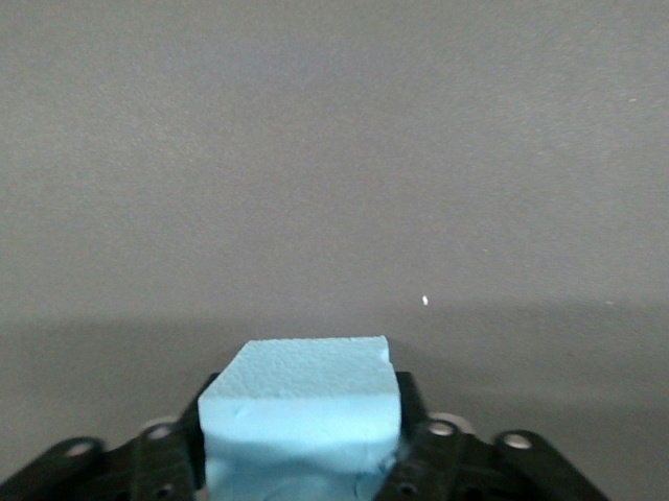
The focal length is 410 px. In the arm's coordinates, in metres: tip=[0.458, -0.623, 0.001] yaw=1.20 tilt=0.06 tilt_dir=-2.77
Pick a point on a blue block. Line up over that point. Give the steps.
Blue block: at (300, 418)
Going straight down, the gripper lands at: (312, 407)
Gap right in the image ≈ 0.003 m
Gap up in the image ≈ 0.019 m, ignoring height (the point only appears below the landing spot because of the viewpoint)
Image right, in the arm's axes = (cos(yaw), sin(yaw)) = (cos(1.20), sin(1.20)) = (0.362, 0.932)
Image up, in the arm's axes = (-sin(yaw), cos(yaw)) = (-0.932, 0.362)
Move = gap right × image right + gap up × image up = 0.003 × (0.362, 0.932) + 0.019 × (-0.932, 0.362) = (-0.017, 0.010) m
Target = tip + move = (0.458, -0.623) + (-0.017, 0.010) = (0.441, -0.613) m
Length of the move = √((-0.017)² + 0.010²) = 0.01972 m
Already lined up (within 0.02 m)? 0.01972 < 0.02, so yes
